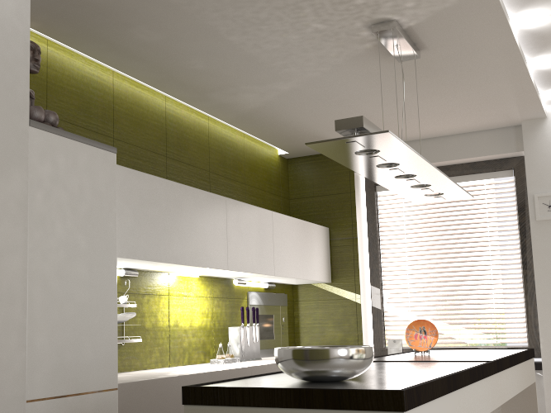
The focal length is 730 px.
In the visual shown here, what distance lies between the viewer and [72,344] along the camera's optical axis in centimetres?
273

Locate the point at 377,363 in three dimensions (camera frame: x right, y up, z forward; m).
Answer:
(0.44, -0.69, 3.24)

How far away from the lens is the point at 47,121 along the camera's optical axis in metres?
3.04

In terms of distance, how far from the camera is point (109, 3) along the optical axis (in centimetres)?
306

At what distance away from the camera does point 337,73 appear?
4.07 meters

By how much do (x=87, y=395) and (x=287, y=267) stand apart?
2.38 metres

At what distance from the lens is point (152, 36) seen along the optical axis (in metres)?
3.43

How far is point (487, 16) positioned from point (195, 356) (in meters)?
2.50

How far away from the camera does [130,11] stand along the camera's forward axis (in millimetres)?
3154

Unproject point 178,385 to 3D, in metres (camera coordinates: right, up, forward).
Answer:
(-0.45, -0.84, 3.39)

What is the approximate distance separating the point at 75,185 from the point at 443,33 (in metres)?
1.90

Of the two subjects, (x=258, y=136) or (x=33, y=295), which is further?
(x=258, y=136)

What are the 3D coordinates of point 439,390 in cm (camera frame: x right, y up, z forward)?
(49, -55, 223)

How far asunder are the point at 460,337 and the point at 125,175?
315 cm

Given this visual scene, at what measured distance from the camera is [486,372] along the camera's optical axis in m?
2.96

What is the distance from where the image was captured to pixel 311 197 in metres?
5.93

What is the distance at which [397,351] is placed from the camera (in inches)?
216

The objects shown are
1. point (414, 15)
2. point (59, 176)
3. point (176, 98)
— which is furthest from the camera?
point (176, 98)

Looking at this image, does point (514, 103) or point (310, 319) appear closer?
point (514, 103)

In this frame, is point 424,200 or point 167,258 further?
point 424,200

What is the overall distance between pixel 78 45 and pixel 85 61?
0.26m

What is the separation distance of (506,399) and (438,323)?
218cm

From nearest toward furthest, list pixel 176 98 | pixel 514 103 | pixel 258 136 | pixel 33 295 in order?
pixel 33 295
pixel 176 98
pixel 514 103
pixel 258 136
